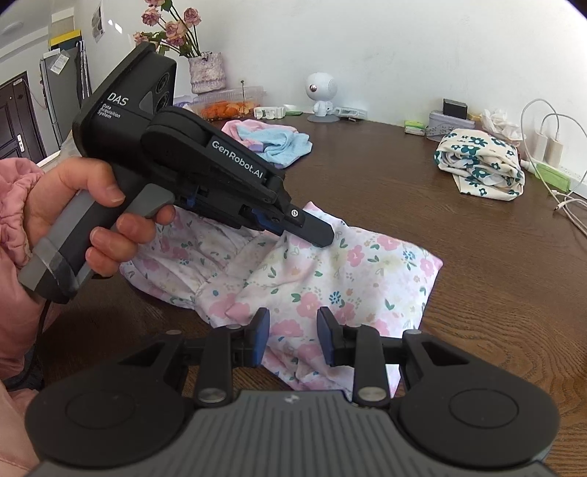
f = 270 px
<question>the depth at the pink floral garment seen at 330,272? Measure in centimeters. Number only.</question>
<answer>17.7</answer>
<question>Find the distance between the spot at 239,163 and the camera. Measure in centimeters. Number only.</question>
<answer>14.2</answer>
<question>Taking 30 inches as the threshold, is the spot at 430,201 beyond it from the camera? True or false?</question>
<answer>False.</answer>
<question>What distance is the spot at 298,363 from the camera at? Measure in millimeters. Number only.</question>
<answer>138</answer>
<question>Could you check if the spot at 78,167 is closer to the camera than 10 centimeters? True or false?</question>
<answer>False.</answer>
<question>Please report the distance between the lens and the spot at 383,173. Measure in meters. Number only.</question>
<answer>0.381</answer>
